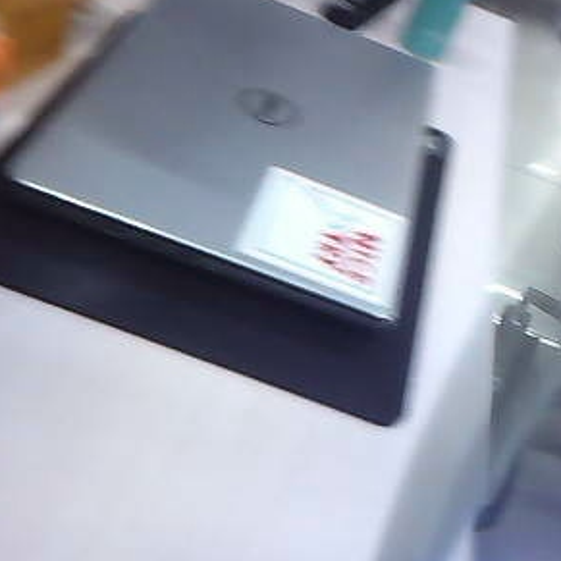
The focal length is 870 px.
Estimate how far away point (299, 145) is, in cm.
58.0
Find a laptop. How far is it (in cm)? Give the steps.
Location: (245, 135)
Edges: (84, 74), (415, 201)
Apparent size = √((415 − 84)² + (201 − 74)²) = 355 px
True size ≈ 22.8 cm
Depth = focal length × true size ÷ apparent size = 870 × 22.8 ÷ 355 = 55.9 cm
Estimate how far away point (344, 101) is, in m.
0.641
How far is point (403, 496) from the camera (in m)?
0.434
